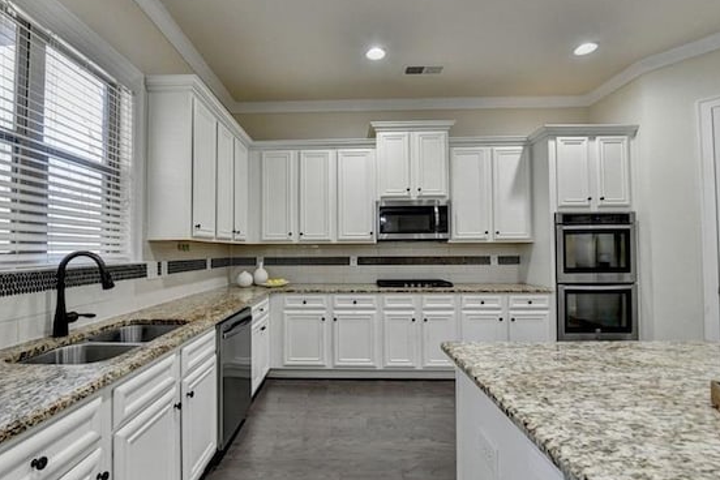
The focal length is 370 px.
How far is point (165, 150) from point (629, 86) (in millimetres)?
4280

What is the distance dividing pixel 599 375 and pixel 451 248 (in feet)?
10.4

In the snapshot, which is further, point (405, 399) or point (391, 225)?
point (391, 225)

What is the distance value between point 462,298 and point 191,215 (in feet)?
8.40

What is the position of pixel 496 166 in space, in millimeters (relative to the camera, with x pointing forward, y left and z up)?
(4026, -1446, 780)

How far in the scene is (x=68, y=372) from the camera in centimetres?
120

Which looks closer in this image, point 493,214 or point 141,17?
point 141,17

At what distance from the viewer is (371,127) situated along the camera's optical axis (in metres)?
4.02

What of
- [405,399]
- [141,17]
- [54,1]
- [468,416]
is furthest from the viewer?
[405,399]

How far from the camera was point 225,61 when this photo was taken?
3.48 meters

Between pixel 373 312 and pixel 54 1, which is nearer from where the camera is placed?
pixel 54 1

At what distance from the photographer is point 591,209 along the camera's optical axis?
12.0ft

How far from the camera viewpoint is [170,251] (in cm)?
284

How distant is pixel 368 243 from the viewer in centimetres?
410

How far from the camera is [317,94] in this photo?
13.9ft

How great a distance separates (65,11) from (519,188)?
3893mm

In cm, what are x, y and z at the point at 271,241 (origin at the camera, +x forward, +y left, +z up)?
(404, 97, -3)

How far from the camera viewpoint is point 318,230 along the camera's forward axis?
4.02 m

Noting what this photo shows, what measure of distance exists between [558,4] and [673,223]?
2.17 m

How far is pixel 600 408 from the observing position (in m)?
0.93

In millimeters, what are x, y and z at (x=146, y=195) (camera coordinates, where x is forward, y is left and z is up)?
(2512, 1466, 306)

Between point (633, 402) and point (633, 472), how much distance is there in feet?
1.27

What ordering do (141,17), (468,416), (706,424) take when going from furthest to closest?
1. (141,17)
2. (468,416)
3. (706,424)
